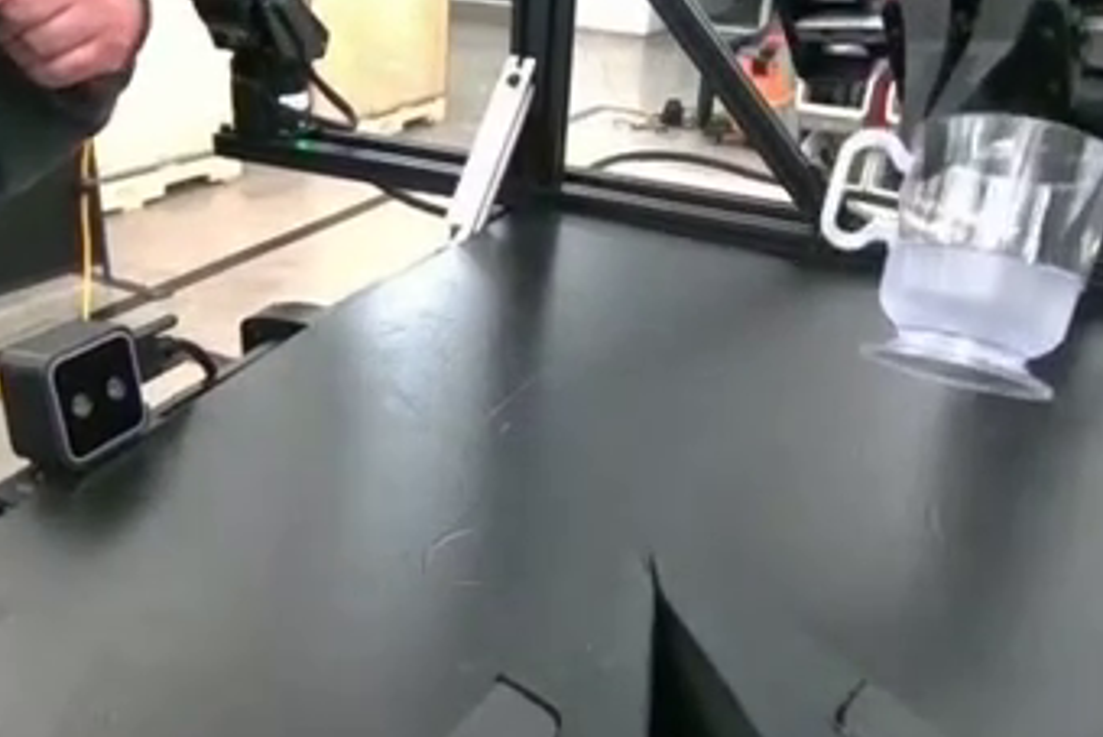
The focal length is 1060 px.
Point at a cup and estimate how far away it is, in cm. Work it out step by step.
Position in the image: (1007, 199)
Edges: (900, 222), (1086, 279)
Size in pixels = √((1086 - 900)² + (279 - 222)²) = 195 px
True size ≈ 6.5 cm
Distance = focal length · true size / size in pixels = 1060 · 6.5 / 195 = 35.3 cm
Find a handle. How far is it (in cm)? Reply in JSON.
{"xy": [848, 245], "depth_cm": 65.2}
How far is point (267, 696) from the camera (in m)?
0.307
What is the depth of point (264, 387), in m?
0.474
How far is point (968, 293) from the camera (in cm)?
36.1
